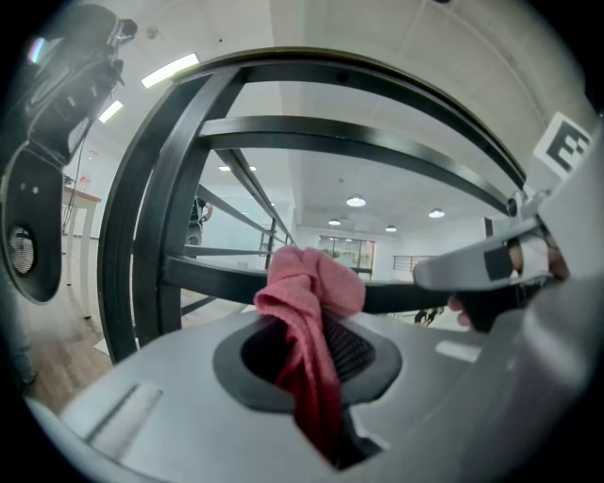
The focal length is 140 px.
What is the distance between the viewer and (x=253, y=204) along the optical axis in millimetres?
4761

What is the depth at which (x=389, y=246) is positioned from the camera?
7.573 m

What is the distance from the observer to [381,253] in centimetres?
755.5

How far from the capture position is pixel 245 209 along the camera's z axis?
4713 millimetres

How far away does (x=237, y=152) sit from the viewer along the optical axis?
18.50 inches

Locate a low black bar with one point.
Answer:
[212,278]

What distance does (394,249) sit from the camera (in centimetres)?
746.7

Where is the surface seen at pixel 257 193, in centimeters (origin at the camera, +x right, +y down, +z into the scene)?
(-27.0, -23.4, 79.4)

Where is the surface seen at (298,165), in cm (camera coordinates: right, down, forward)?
(-8.0, -117.8, 231.1)

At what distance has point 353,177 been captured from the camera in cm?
364.3

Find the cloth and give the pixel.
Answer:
[309, 294]

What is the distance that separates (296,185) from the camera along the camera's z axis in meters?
2.993
